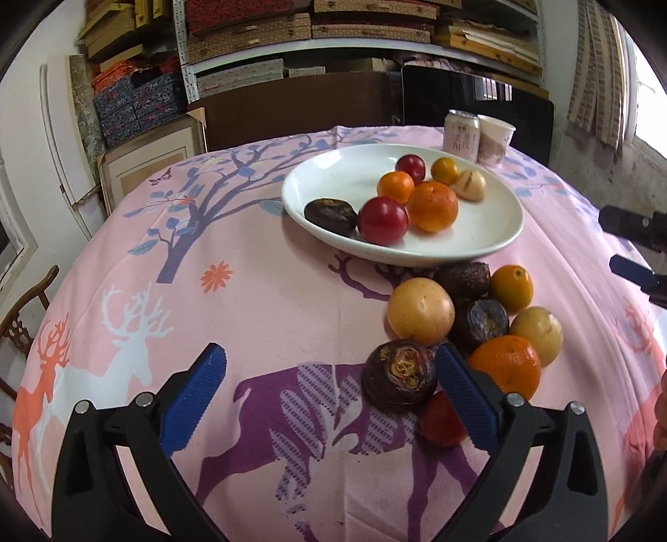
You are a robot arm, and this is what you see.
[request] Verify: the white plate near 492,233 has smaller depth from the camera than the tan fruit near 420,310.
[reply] no
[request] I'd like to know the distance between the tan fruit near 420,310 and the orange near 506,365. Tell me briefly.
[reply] Roughly 6.0 centimeters.
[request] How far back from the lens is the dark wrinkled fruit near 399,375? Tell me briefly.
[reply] Somewhere near 12.1 centimeters.
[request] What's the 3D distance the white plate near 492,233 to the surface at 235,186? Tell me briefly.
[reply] About 32.8 centimeters.
